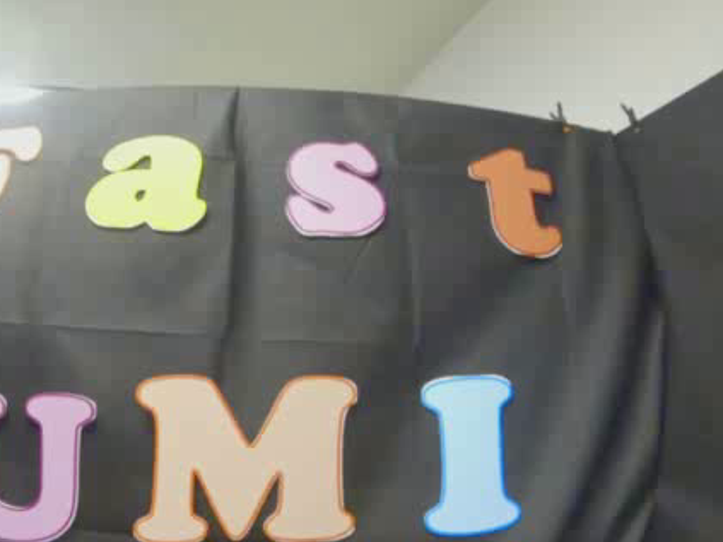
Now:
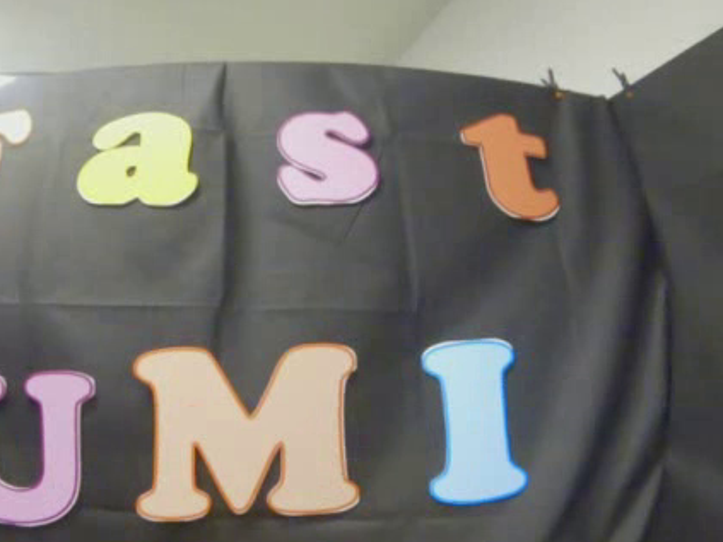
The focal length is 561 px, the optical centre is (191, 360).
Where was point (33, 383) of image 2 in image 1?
[34, 405]
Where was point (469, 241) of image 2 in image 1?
[472, 277]
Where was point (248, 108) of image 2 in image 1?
[259, 135]
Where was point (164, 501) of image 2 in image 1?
[161, 526]
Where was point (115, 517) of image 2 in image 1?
[111, 539]
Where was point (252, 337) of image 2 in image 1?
[254, 366]
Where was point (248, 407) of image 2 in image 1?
[248, 436]
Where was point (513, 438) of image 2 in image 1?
[508, 472]
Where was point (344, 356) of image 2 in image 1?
[345, 388]
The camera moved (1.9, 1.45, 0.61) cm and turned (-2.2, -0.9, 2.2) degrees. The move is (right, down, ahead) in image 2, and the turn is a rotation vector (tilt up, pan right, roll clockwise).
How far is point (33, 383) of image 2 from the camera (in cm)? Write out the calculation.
Match in image 1: (34, 405)
Lens distortion: too large to triangulate
Depth ≈ 96.1 cm
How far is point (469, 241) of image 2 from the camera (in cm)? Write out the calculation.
Match in image 1: (472, 277)
Lens distortion: too large to triangulate
Depth ≈ 92.1 cm
